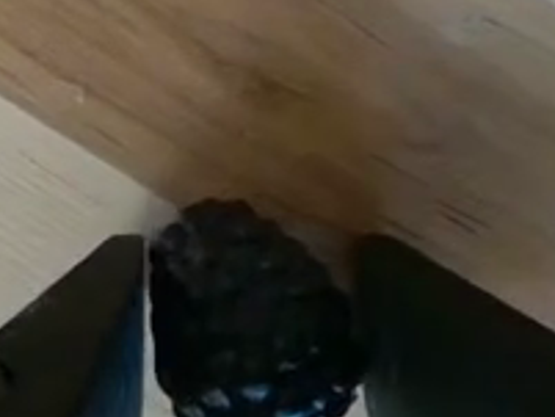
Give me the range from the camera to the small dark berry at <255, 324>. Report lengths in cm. Roughly 9.0 cm from the viewpoint.
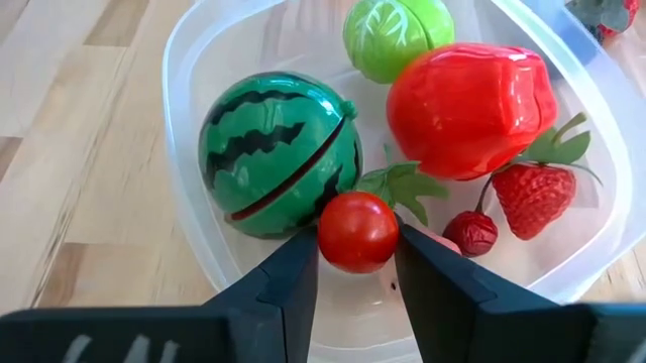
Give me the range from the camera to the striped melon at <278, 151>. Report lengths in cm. Roughly 10.4 cm from the viewpoint.
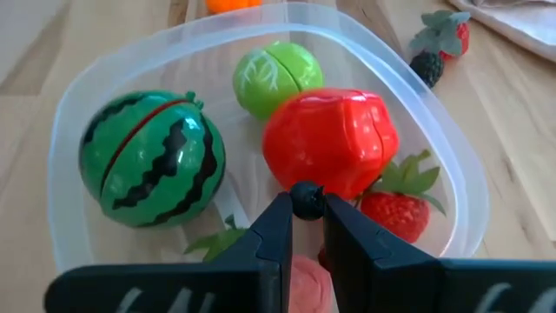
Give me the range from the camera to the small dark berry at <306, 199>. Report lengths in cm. Roughly 10.5 cm from the viewpoint.
